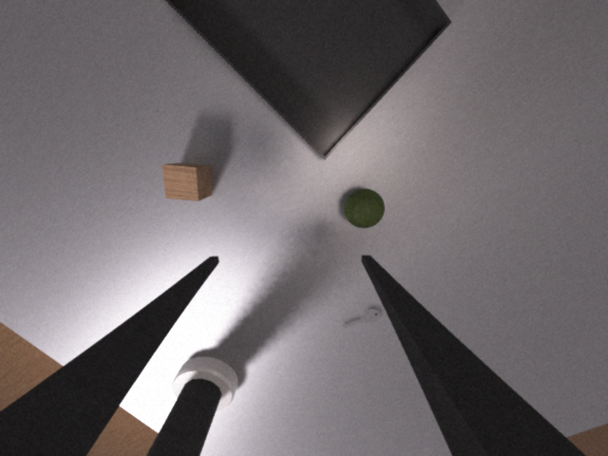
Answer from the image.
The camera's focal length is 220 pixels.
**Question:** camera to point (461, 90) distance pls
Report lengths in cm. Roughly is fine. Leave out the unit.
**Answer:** 21

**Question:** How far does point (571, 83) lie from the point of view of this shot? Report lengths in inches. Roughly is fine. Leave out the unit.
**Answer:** 8

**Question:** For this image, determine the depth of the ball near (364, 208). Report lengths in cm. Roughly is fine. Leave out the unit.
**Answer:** 21

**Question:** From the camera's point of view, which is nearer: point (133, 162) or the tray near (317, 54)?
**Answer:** tray near (317, 54)

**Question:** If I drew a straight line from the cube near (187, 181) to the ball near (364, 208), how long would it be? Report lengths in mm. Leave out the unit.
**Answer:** 167

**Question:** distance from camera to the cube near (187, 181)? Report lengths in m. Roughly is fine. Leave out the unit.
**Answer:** 0.21

